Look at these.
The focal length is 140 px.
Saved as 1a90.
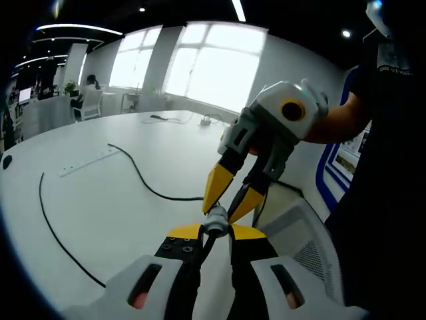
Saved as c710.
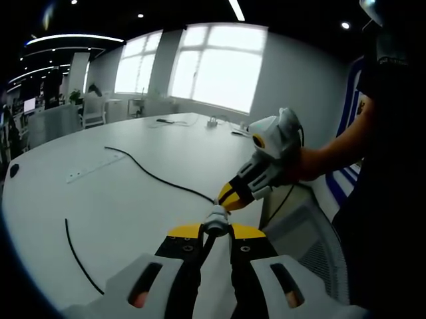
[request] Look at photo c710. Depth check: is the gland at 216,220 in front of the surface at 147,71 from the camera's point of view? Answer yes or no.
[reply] yes
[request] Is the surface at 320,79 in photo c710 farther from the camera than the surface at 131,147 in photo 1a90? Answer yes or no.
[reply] yes
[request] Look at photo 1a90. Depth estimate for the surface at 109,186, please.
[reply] around 32.3 cm
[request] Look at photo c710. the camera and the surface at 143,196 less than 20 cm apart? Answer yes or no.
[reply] no
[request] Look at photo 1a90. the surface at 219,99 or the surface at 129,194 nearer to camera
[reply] the surface at 129,194
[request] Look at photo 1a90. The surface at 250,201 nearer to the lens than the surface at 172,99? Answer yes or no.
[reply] yes
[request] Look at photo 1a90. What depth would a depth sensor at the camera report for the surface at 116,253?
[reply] around 17.9 cm
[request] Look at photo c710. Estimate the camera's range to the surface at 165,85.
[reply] around 272.9 cm
